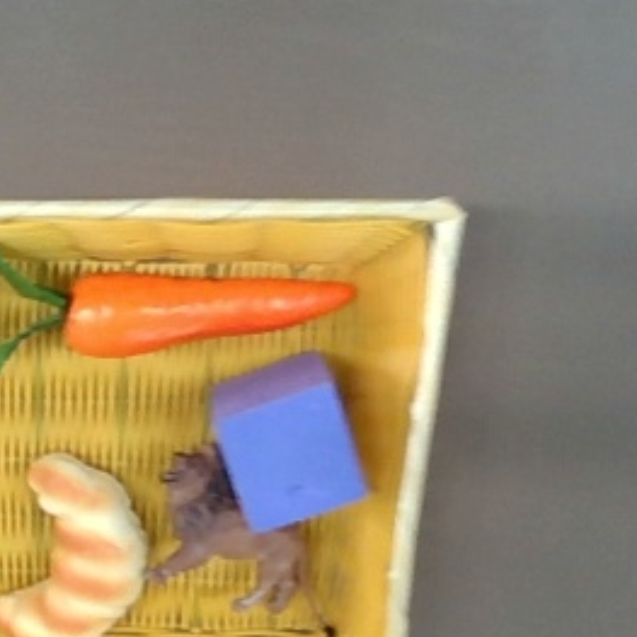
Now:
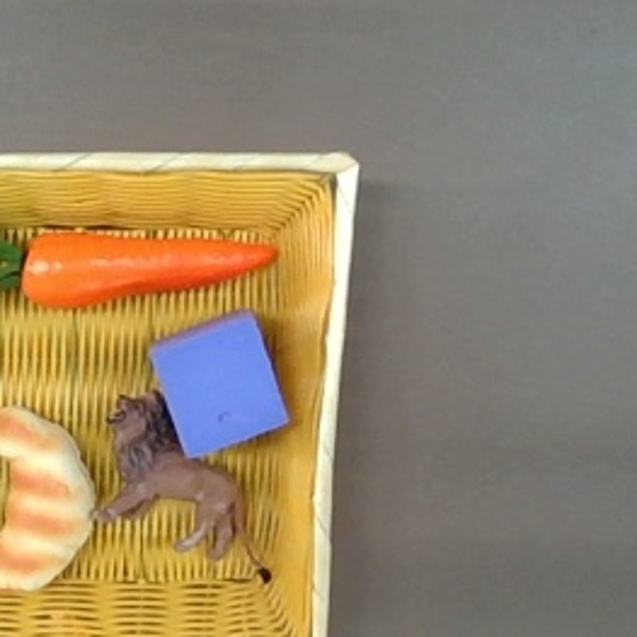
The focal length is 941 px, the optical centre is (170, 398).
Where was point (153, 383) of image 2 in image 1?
[212, 433]
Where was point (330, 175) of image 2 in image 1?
[428, 223]
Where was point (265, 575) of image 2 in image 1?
[329, 631]
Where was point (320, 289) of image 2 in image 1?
[409, 343]
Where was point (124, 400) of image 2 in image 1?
[181, 458]
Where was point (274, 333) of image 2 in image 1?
[349, 379]
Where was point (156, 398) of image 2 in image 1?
[215, 454]
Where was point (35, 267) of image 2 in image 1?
[80, 315]
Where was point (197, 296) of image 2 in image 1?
[263, 338]
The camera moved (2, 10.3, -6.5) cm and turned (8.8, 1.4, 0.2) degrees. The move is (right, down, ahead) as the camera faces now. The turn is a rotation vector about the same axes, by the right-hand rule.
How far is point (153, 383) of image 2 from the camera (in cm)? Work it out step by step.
Match in image 1: (212, 433)
Lens distortion: small
Corrected for the turn = (212, 433) rotated by (-8.8, -1.4, -0.2) degrees = (190, 580)
Shift in y = 580 - 383 = 197 px
Pixels from centre = 580 - 398 = 182 px
Depth = (focal length × move down - pixels from centre × move ahead) / shift = (941 × 10.3 - 182 × (-6.5)) / 197 = (9692.3 - (-1183)) / 197 = 10875.3 / 197 = 55.2 cm
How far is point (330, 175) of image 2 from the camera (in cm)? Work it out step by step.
Match in image 1: (428, 223)
Lens distortion: small
Corrected for the turn = (428, 223) rotated by (-8.8, -1.4, -0.2) degrees = (399, 369)
Shift in y = 369 - 175 = 194 px
Pixels from centre = 369 - 398 = -29 px
Depth = (focal length × move down - pixels from centre × move ahead) / shift = (941 × 10.3 - (-29) × (-6.5)) / 194 = (9692.3 - 188.5) / 194 = 9503.8 / 194 = 49.0 cm
